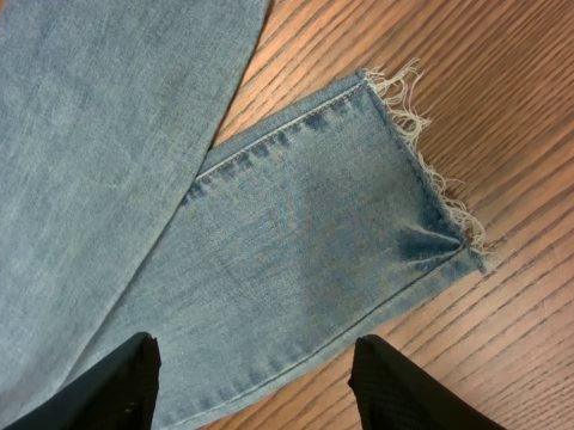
### In this photo, does the spot at (385, 83) lie less than 40 cm from the point the shot was taken from?
Yes.

### What's the z-distance of the spot at (264, 380) from the camera?
26.2 cm, roughly.

### What distance is there between the spot at (264, 380) and the spot at (367, 163)?
Close to 15.9 cm.

### Depth reading at the spot at (2, 73)?
Close to 23.1 cm.

### How far back from the lens is the spot at (339, 143)?
Estimated at 21.7 cm.

### How far does the camera sit from the spot at (367, 163)?
Roughly 21.8 cm from the viewpoint.

### Estimate the camera's range to the spot at (466, 142).
Roughly 21.0 cm.

